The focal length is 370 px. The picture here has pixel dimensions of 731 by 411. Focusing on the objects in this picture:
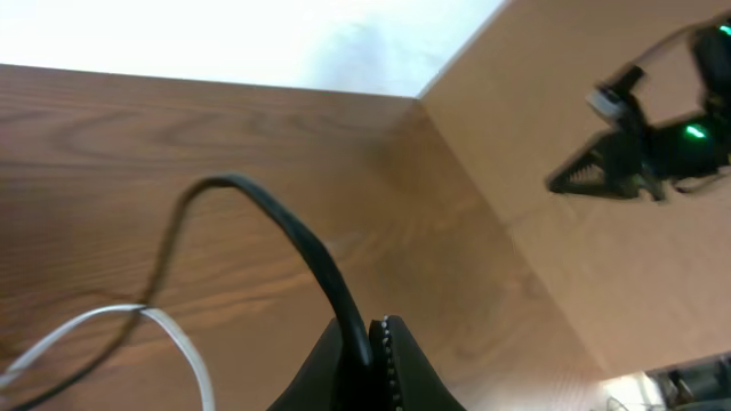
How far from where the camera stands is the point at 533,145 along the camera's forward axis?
83.6 centimetres

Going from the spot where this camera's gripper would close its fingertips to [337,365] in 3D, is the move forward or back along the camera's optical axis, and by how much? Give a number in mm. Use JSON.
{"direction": "back", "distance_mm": 27}

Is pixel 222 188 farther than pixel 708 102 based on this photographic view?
Yes

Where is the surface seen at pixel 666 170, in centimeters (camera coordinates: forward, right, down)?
(33.6, 27.3, -3.2)

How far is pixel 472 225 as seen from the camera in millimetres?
825

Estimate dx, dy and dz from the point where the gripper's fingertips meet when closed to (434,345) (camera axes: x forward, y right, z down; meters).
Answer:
(0.465, 0.101, 0.177)

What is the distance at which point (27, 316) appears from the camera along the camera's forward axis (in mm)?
300

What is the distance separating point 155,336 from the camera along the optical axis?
0.35 metres

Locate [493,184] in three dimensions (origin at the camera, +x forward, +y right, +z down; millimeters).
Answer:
(917, 310, -53)

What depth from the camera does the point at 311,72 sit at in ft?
2.24

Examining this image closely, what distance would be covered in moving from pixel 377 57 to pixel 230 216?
46.2 centimetres

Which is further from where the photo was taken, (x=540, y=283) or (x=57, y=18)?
(x=540, y=283)

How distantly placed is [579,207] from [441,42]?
1.547ft

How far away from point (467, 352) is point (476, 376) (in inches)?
1.46

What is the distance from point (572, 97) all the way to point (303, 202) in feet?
1.99

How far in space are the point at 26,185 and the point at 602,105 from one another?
58.4 cm

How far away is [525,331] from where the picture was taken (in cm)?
72.8

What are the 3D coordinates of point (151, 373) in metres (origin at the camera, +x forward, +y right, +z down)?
(0.329, -0.194, 0.151)

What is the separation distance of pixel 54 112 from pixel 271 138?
0.26m

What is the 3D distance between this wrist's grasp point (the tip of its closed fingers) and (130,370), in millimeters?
326

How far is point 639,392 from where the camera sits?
87.6 centimetres

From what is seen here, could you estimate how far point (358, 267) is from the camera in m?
0.55

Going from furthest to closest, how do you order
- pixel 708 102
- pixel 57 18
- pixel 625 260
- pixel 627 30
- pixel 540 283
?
pixel 540 283
pixel 625 260
pixel 627 30
pixel 57 18
pixel 708 102

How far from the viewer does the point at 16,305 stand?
0.30 metres

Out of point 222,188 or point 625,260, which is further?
point 625,260

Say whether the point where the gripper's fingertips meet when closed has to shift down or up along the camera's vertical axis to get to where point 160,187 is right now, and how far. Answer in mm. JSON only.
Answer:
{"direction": "up", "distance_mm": 55}

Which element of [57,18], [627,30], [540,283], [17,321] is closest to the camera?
[17,321]
